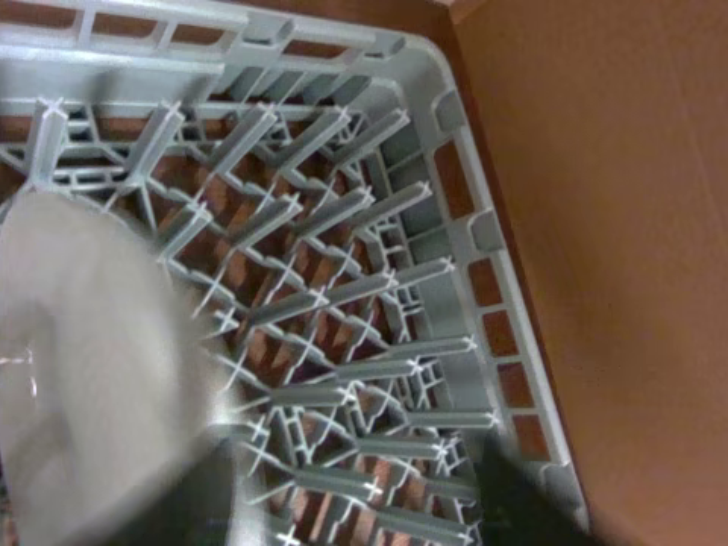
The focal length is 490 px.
[INFO] distance from camera to the surface at (716, 278): 40.9 centimetres
[INFO] the dishwasher rack at pixel (320, 31) camera range: 31.9 centimetres
